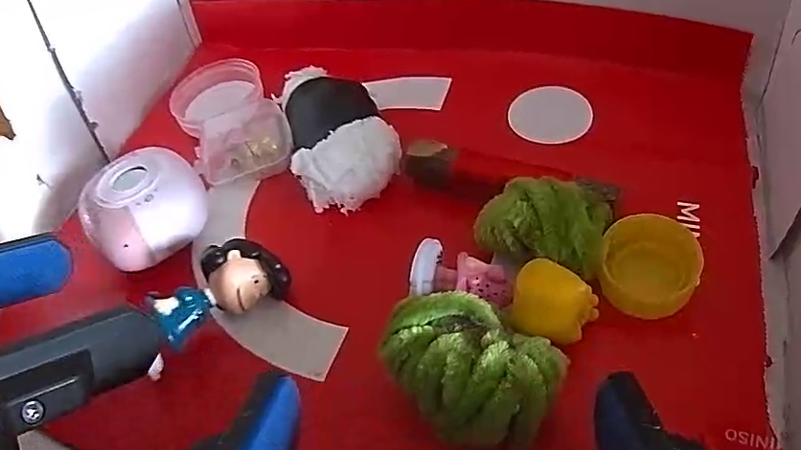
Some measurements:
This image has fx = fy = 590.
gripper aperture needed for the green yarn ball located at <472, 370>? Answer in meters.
0.030 m.
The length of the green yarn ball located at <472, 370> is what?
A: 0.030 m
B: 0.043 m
B
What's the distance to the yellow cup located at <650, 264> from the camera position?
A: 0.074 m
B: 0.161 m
B
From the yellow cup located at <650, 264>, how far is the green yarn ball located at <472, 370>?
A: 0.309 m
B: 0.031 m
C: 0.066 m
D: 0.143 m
C
